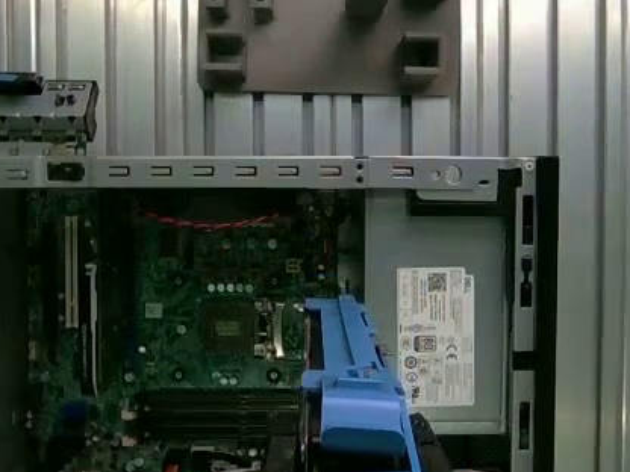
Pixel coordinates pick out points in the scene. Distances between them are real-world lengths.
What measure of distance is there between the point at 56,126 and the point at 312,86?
199 mm

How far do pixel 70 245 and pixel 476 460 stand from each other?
322 mm

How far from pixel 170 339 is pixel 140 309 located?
0.110 feet

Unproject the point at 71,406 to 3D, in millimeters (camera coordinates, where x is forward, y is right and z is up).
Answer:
(477, -191, -133)

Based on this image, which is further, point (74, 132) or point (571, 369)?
point (571, 369)

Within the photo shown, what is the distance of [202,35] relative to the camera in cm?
42.7

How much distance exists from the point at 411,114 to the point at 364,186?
188 millimetres

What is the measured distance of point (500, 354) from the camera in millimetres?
334

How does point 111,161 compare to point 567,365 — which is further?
point 567,365

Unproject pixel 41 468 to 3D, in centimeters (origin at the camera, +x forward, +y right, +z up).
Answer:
(45.7, -20.5, -17.4)

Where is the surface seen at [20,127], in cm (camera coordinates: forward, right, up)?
(34.8, -17.4, 6.4)

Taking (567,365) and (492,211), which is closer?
(492,211)

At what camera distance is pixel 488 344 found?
1.097ft

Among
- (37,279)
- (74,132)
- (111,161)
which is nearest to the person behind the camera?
(111,161)

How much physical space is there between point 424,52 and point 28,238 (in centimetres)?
33.9

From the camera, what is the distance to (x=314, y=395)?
0.148 metres

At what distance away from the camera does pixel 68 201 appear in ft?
1.525

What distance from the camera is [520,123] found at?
0.478 meters

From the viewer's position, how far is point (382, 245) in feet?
1.082

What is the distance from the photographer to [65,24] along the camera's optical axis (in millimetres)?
466

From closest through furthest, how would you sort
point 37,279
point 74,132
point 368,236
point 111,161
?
point 111,161 → point 368,236 → point 74,132 → point 37,279

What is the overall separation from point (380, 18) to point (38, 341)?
0.370 meters

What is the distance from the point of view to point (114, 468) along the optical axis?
0.475 metres
